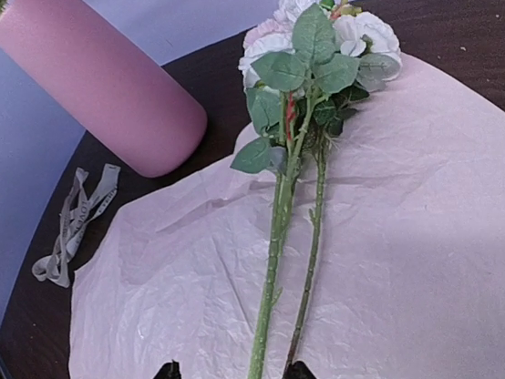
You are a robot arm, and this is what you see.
Input: If I push the vase from its right side, will it move away from the centre or toward the centre of the photo?
Output: away from the centre
Input: If this photo were rotated 180 degrees, which side would the vase be on, right or left?
Output: right
